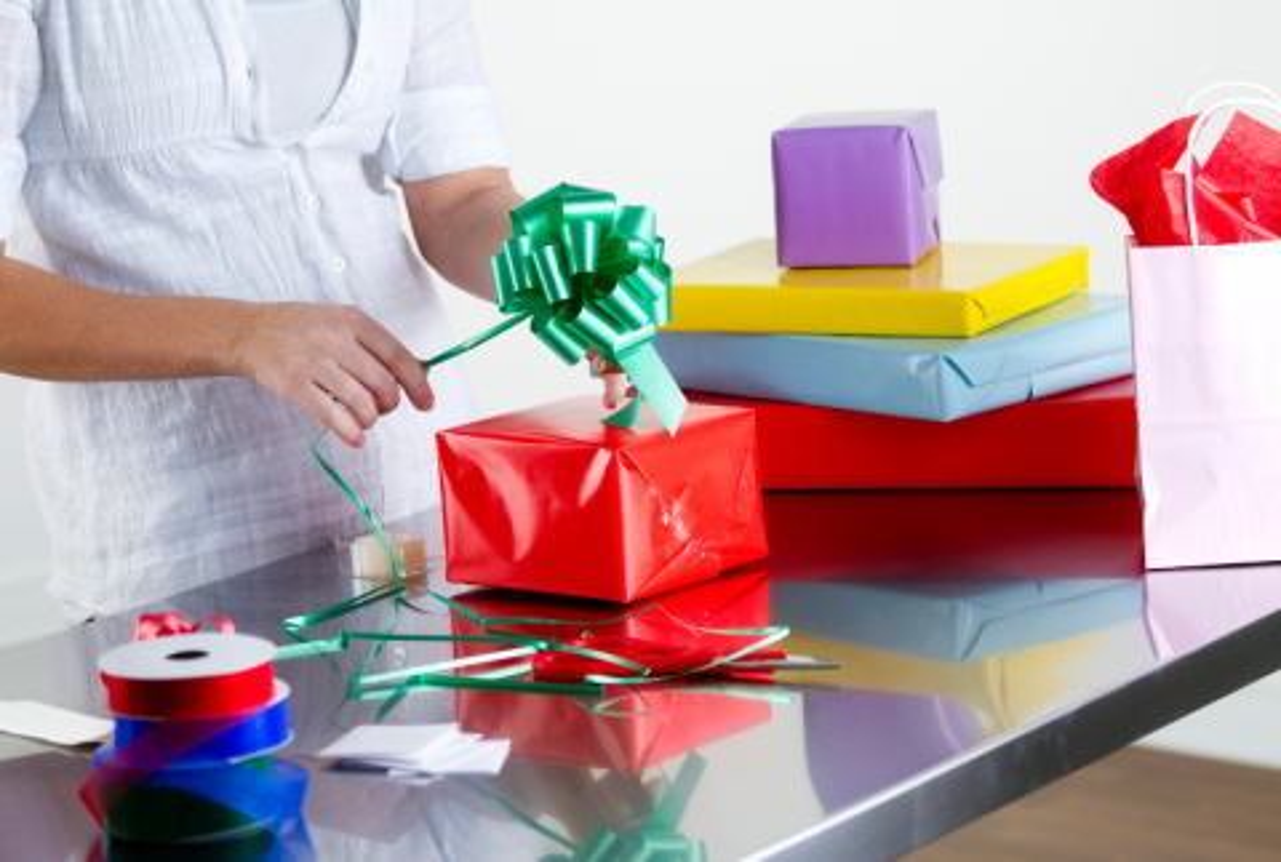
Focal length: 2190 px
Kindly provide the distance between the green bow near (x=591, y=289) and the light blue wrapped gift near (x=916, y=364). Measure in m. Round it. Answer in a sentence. As the crow flies, the green bow near (x=591, y=289) to the light blue wrapped gift near (x=916, y=364) is 0.3 m.
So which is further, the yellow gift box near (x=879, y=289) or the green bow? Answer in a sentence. For the yellow gift box near (x=879, y=289) versus the green bow, the deeper object is the yellow gift box.
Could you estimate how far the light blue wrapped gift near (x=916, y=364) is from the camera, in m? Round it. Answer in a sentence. The distance from the camera to the light blue wrapped gift near (x=916, y=364) is 1.6 m.
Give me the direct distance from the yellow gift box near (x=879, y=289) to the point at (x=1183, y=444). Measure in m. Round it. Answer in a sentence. Measured in 3D, the distance from the yellow gift box near (x=879, y=289) to the point at (x=1183, y=444) is 0.3 m.
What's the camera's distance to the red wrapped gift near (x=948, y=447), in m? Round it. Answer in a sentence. The red wrapped gift near (x=948, y=447) is at a depth of 1.6 m.
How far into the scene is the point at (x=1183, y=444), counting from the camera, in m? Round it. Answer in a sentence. Seen from the camera, the point at (x=1183, y=444) lies at a depth of 1.4 m.
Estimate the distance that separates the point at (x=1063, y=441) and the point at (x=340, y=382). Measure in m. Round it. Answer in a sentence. The estimated distance from the point at (x=340, y=382) to the point at (x=1063, y=441) is 0.5 m.
